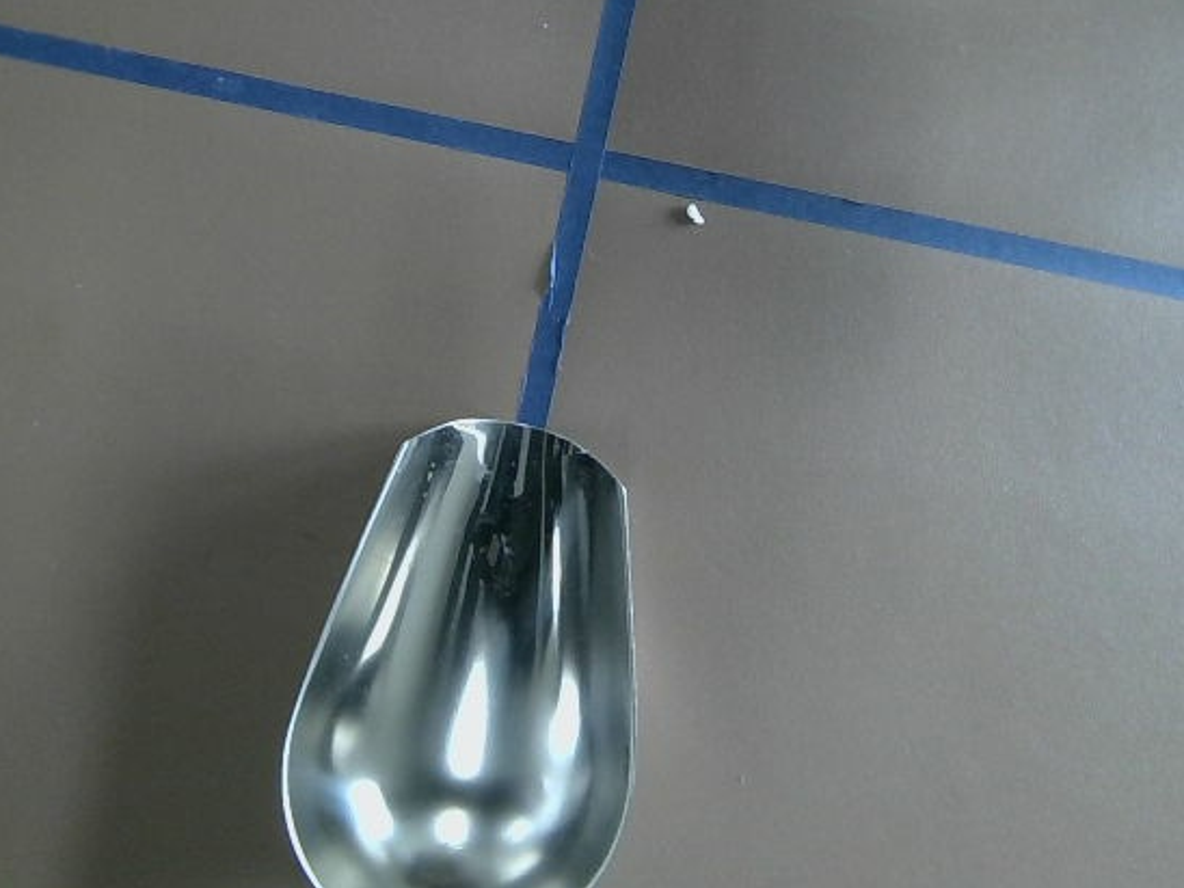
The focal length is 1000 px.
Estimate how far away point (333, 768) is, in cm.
28.6
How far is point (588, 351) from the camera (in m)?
0.33
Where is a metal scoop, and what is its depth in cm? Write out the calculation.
Pixel: (456, 761)
Edges: (314, 655), (631, 655)
Span in pixels = 631 - 314 = 317 px
Real span ≈ 9.4 cm
Depth = focal length * real span / span in pixels = 1000 * 9.4 / 317 = 29.7 cm
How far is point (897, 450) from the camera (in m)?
0.33
